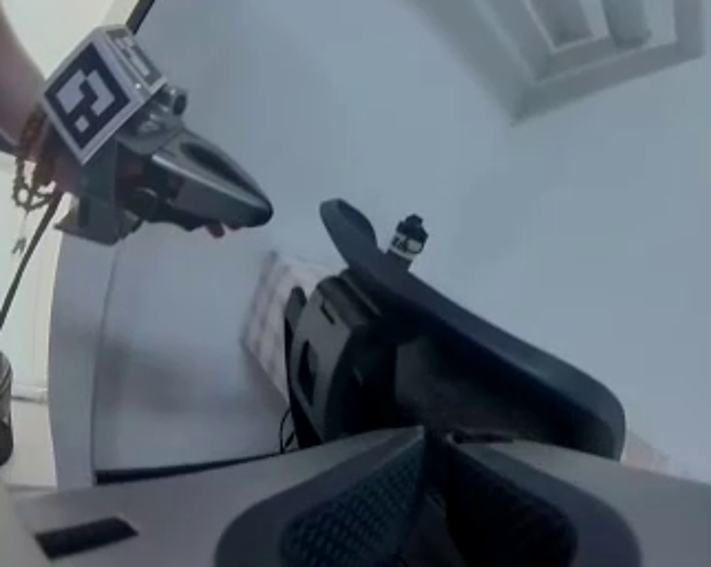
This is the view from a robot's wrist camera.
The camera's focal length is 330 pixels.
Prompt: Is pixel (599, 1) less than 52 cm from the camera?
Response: No.

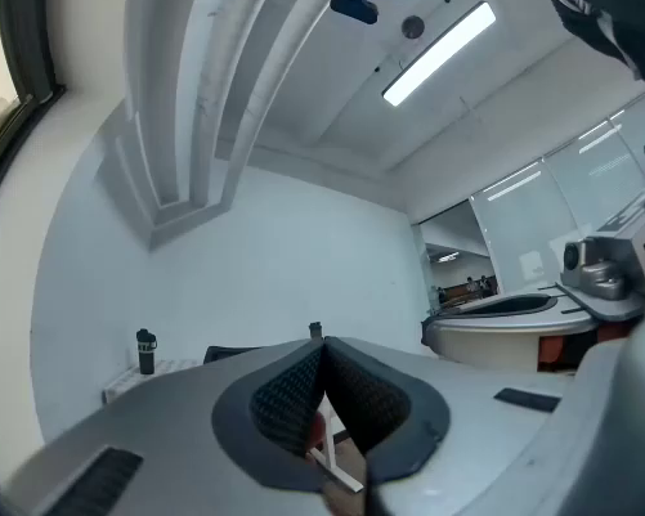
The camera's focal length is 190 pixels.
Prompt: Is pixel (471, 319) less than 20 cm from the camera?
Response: Yes.

